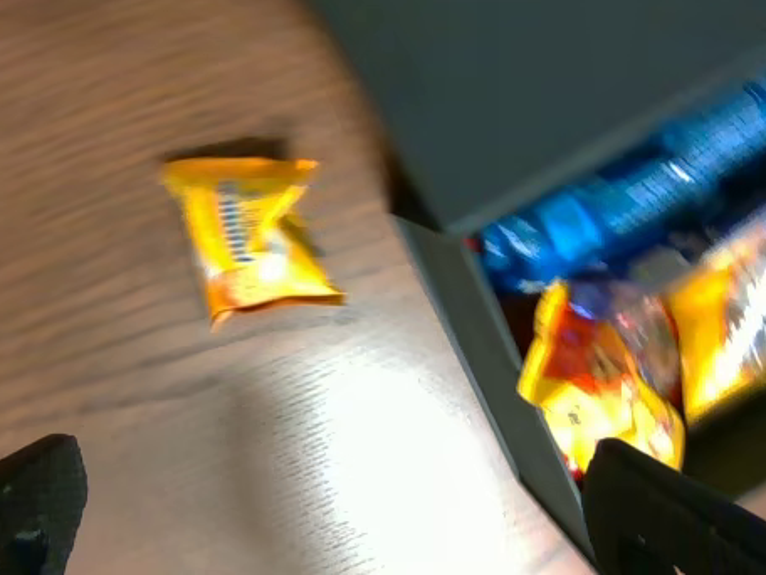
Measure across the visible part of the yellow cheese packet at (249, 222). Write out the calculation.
Real span ≈ 6.5 cm
Opposite edges: (236, 158), (266, 305)
Apparent span = √((266 − 236)² + (305 − 158)²) = 150 px
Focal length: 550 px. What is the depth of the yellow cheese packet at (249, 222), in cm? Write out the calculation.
Depth = focal length × real span / apparent span = 550 × 6.5 / 150 = 23.8 cm
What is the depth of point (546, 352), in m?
0.213
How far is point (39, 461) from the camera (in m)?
0.082
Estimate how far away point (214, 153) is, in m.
0.248
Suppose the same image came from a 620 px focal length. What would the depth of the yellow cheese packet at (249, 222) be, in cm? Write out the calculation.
Depth = focal length × real span / apparent span = 620 × 6.5 / 150 = 26.9 cm
